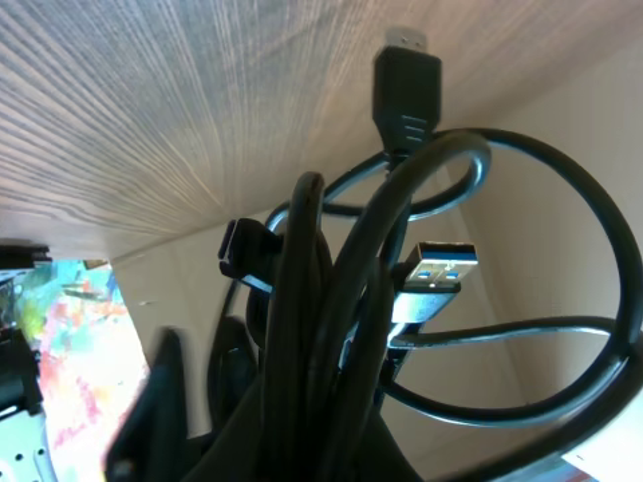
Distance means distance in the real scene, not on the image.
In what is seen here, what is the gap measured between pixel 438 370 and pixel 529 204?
45.0cm

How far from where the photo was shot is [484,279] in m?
1.053

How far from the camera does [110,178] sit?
353mm

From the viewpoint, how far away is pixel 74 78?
191mm

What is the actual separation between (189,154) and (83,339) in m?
2.177

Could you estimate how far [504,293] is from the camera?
1001mm

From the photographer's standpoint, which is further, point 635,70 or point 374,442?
point 635,70

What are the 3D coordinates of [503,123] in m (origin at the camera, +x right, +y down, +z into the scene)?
(0.323, -0.209, 0.782)

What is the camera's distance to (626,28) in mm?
439

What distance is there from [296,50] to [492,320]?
3.190ft

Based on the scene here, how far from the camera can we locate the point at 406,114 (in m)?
0.155

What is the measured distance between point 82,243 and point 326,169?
0.370 m

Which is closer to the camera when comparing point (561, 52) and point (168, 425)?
point (168, 425)

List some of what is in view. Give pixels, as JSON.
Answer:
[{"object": "cables", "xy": [328, 308]}]

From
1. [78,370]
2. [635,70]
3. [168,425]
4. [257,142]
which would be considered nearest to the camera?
[168,425]

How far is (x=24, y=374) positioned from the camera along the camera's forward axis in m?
0.402

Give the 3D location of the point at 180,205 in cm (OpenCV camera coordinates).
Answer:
(-18.8, -4.7, 57.4)

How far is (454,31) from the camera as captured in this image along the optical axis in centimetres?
29.0
